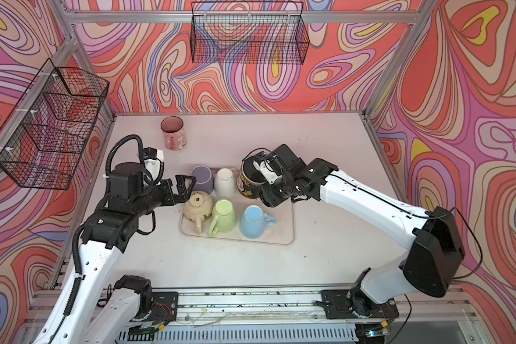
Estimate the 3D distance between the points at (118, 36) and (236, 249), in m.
0.851
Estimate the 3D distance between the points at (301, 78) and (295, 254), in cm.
68.8
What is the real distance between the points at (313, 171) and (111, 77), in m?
0.908
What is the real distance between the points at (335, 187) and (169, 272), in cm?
60.7
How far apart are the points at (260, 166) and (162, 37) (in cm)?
60.8
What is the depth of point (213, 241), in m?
0.868
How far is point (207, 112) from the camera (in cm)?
127.2
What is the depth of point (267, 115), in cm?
124.7
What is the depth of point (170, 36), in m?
0.990
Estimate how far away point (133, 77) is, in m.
1.116
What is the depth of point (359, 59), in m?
1.065
